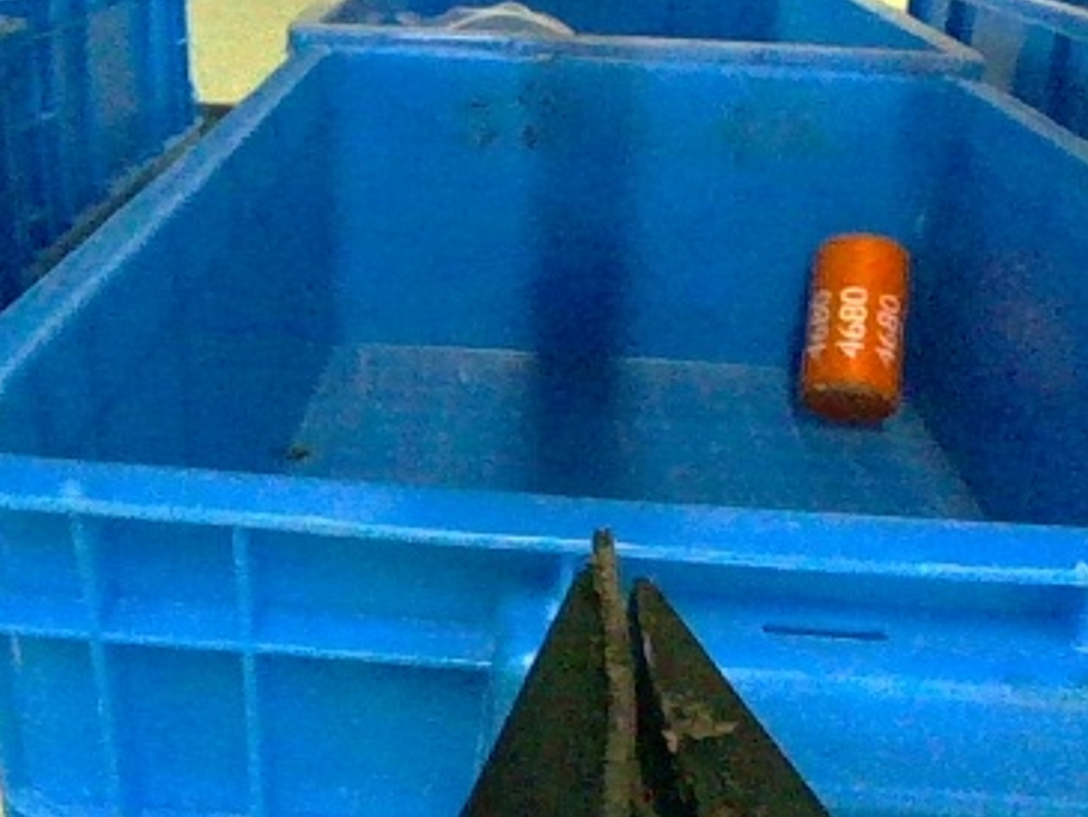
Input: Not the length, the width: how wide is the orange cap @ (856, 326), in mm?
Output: Something like 44 mm.
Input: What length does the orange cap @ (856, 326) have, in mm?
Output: It's about 92 mm long.
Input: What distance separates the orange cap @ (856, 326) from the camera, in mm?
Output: That's 554 mm.
